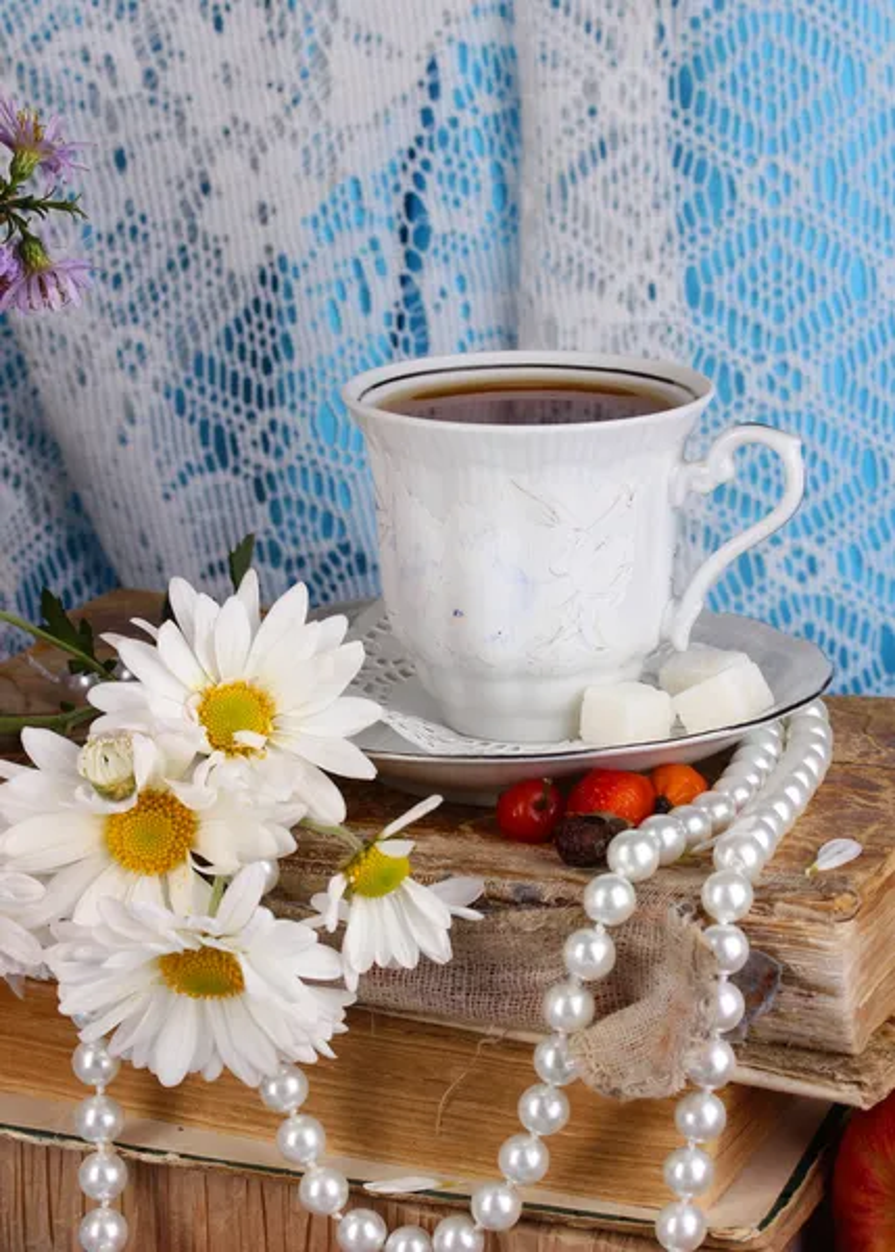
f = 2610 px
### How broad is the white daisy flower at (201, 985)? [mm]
66 millimeters.

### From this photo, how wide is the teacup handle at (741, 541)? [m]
0.028 meters.

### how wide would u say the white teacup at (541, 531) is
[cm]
9.5 centimeters.

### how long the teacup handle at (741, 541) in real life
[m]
0.060 meters.

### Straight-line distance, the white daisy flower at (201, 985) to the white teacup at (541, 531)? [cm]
14.3 centimeters.

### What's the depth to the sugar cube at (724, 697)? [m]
0.647 meters.

